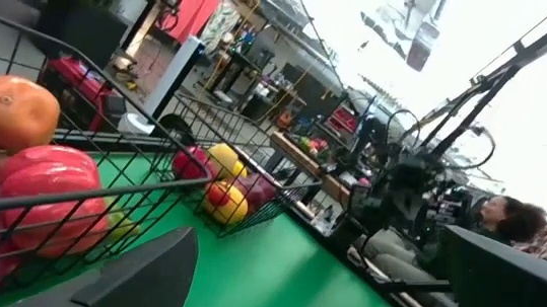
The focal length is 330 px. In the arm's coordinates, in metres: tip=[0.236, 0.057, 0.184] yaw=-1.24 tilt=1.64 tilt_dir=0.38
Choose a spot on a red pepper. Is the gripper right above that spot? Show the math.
Red pepper: pixel (50, 168)
Spot straight below the gripper: below the image
Error right in the image ~ -0.142 m
Error up in the image ~ 0.117 m
Image right, in the arm's axes = (cos(yaw), sin(yaw)) = (cos(-1.24), sin(-1.24)) = (0.325, -0.946)
Image up, in the arm's axes = (-sin(yaw), cos(yaw)) = (0.946, 0.325)
Move = error right * image right + error up * image up = -0.142 * (0.325, -0.946) + 0.117 * (0.946, 0.325) = (0.065, 0.172) m
Target = tip + move = (0.236, 0.057) + (0.065, 0.172) = (0.301, 0.229) m
Length of the move = sqrt(0.065**2 + 0.172**2) = 0.184 m
Lined up (within 0.02 m)? 0.184 >= 0.02, so no
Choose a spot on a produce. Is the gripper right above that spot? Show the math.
Produce: pixel (13, 105)
Spot straight below the gripper: below the image
Error right in the image ~ -0.214 m
Error up in the image ~ 0.170 m
Image right, in the arm's axes = (cos(yaw), sin(yaw)) = (cos(-1.24), sin(-1.24)) = (0.325, -0.946)
Image up, in the arm's axes = (-sin(yaw), cos(yaw)) = (0.946, 0.325)
Move = error right * image right + error up * image up = -0.214 * (0.325, -0.946) + 0.170 * (0.946, 0.325) = (0.091, 0.258) m
Target = tip + move = (0.236, 0.057) + (0.091, 0.258) = (0.327, 0.315) m
Length of the move = sqrt(0.091**2 + 0.258**2) = 0.274 m
Lined up (within 0.02 m)? 0.274 >= 0.02, so no
